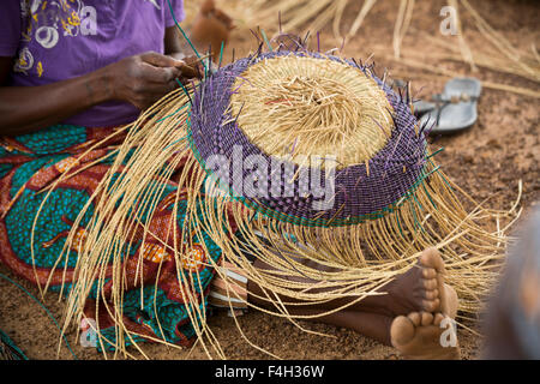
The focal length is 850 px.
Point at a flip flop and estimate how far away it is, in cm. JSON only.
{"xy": [454, 107], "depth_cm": 186.7}
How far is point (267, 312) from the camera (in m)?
1.244
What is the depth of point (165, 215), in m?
1.217
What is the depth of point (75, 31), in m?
1.240
